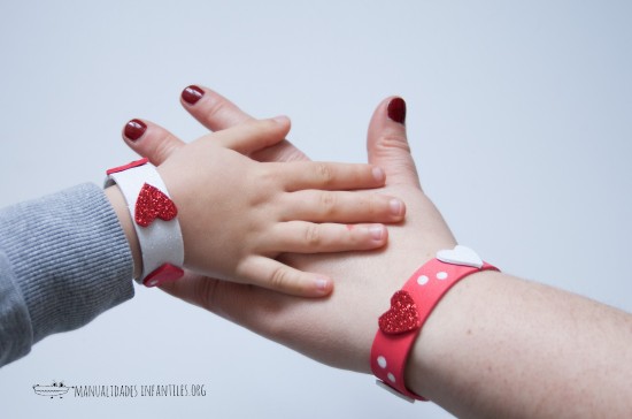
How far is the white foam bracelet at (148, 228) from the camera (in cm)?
56.0
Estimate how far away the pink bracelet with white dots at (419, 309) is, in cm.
54.2
